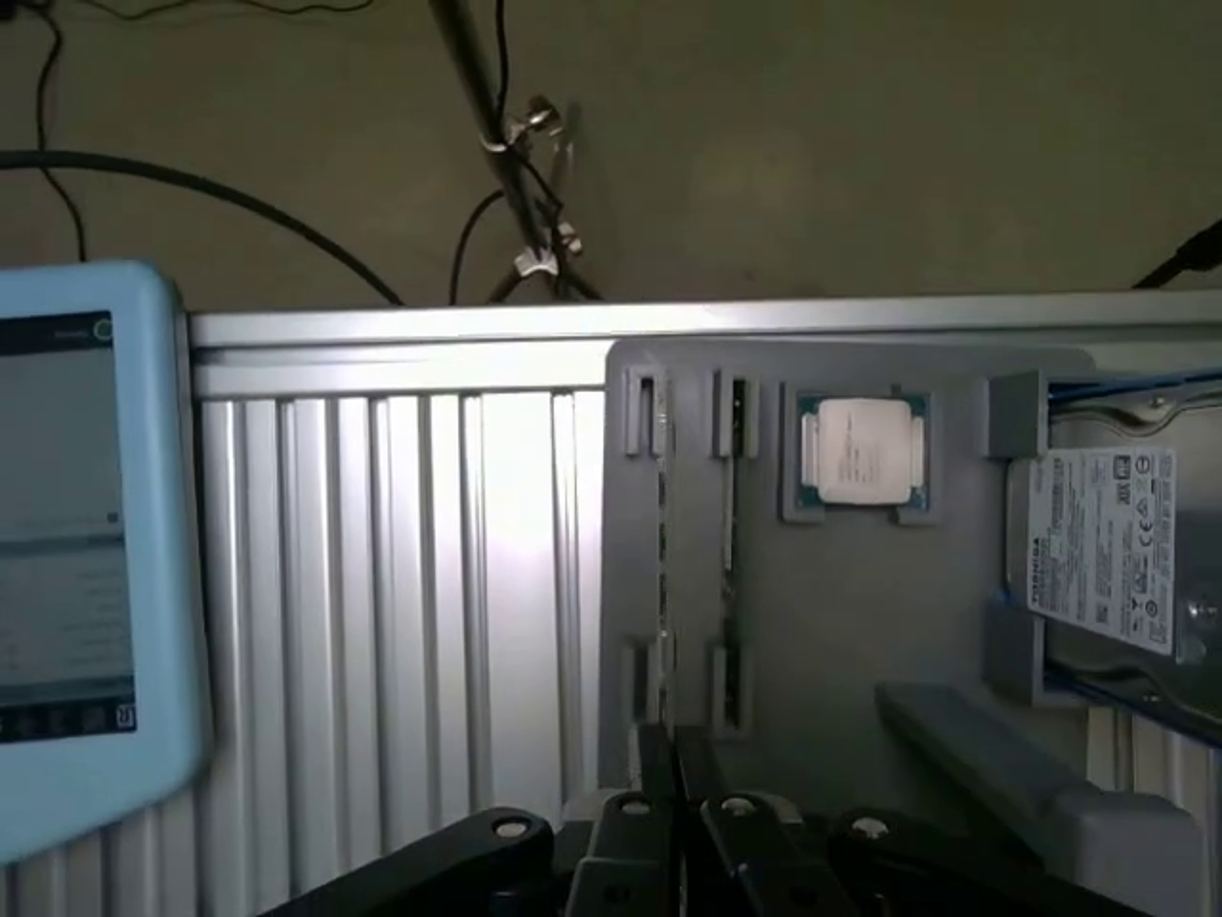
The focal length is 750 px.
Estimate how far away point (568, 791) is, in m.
0.324
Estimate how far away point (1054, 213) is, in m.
1.174
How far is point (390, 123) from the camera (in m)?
1.189
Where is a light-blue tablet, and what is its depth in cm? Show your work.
Location: (104, 663)
Endpoints: (105, 264), (105, 822)
Apparent size = 822 - 264 = 558 px
True size ~ 21.4 cm
Distance = focal length * true size / apparent size = 750 * 21.4 / 558 = 28.8 cm
